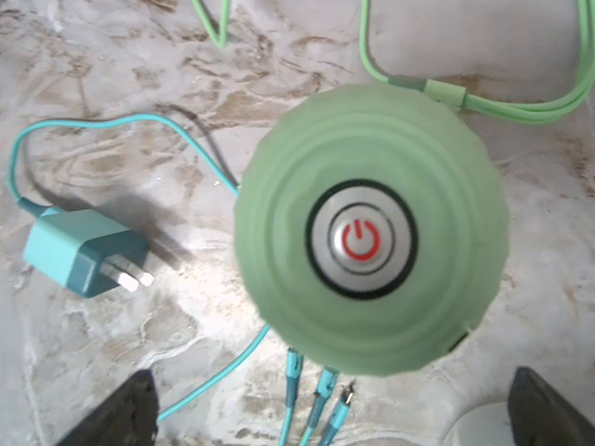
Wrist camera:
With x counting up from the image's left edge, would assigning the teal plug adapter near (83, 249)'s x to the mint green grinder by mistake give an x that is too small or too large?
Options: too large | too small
too small
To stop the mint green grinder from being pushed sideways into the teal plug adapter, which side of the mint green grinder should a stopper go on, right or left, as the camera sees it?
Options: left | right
left
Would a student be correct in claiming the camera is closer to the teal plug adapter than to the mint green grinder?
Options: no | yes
no
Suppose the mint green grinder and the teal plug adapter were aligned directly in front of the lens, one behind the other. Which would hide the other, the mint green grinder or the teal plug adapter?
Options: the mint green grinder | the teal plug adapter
the mint green grinder
